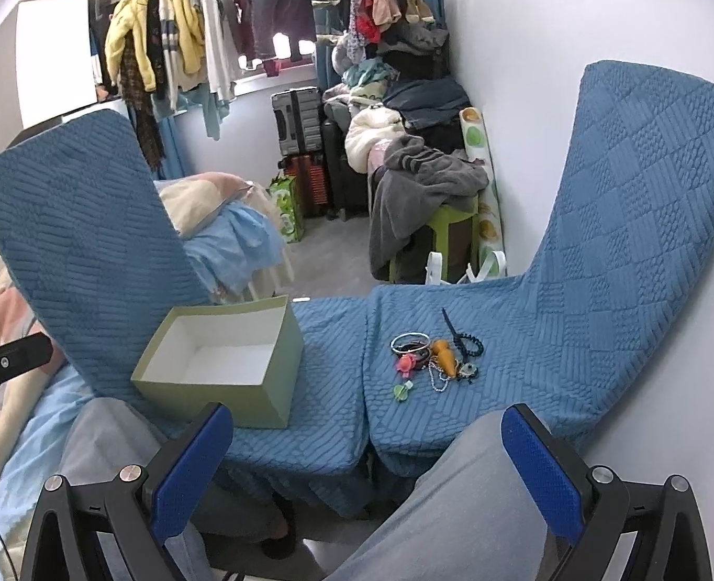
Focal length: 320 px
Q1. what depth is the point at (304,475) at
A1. 38.8 centimeters

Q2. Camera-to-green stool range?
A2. 94.3 centimeters

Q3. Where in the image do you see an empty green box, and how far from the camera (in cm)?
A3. (221,361), 54.9 centimeters

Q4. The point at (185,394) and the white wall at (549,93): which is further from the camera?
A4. The white wall at (549,93)

